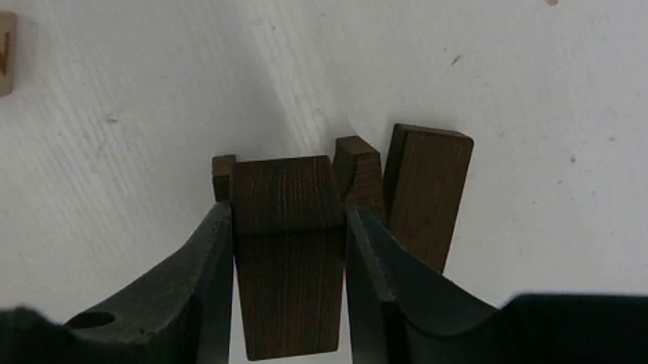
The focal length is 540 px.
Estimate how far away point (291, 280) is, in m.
0.148
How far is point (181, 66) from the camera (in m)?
0.198
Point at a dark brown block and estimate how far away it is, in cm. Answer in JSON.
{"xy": [287, 219], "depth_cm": 14.3}
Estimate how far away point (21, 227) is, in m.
0.201
